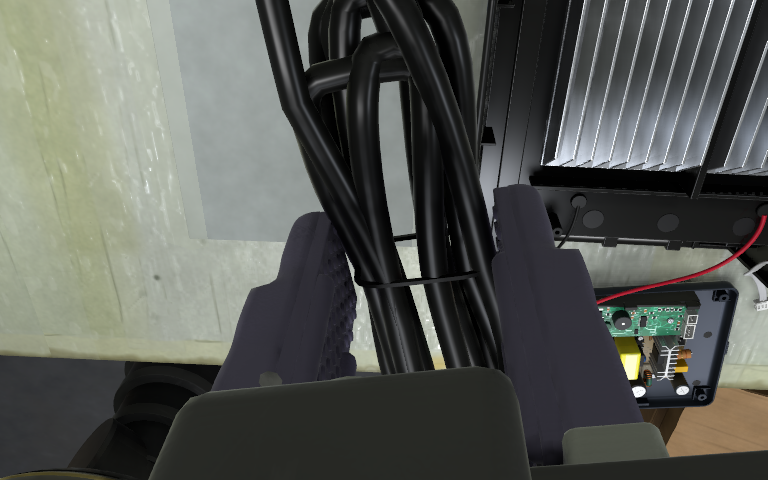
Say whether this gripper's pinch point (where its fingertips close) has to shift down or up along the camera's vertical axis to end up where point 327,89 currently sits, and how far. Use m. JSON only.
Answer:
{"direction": "up", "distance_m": 0.032}

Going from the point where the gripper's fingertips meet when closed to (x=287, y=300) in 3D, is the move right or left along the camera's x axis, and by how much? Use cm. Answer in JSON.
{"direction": "left", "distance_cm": 2.8}

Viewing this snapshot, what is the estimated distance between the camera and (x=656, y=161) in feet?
0.985

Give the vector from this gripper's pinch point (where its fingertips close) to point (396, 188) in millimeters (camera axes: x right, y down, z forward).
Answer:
(-1, -37, 272)

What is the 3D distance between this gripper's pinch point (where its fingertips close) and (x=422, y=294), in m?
0.324

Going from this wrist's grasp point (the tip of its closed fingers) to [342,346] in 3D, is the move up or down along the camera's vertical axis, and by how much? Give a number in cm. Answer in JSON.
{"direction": "down", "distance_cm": 2.2}

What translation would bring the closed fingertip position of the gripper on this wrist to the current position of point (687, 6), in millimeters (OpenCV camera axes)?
(114, -96, 98)

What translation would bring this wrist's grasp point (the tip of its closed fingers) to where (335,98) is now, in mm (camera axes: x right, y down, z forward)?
(-19, -31, -27)

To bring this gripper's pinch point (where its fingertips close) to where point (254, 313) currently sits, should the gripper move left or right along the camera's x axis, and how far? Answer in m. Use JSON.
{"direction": "left", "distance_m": 0.034}

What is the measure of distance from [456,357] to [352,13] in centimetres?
8.5

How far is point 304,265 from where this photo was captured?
0.439 ft

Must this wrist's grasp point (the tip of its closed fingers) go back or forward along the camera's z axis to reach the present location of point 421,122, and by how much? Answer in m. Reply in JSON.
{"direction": "back", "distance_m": 0.032}

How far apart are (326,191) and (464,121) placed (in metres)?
0.034

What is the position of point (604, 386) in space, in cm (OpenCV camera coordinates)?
(3.2, 2.1, 9.1)

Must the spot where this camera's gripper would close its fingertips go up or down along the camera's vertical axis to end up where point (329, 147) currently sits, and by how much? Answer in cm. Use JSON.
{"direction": "up", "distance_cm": 2.1}

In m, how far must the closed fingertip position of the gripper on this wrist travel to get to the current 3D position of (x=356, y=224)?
0.025

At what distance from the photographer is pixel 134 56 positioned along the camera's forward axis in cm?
39.2

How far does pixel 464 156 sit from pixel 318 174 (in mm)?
33

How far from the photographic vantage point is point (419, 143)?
0.420 feet

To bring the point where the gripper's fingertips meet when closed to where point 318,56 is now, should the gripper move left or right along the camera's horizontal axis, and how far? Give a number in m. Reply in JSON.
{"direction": "left", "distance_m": 0.023}
